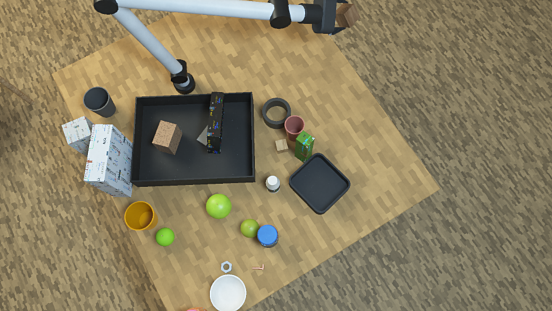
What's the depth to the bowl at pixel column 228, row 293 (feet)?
Roughly 4.4 ft

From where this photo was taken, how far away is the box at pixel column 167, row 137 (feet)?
Roughly 4.7 ft

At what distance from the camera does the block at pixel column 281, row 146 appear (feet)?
Roughly 4.8 ft

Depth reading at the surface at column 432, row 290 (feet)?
Roughly 6.7 ft

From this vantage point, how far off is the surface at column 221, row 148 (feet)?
Roughly 4.9 ft

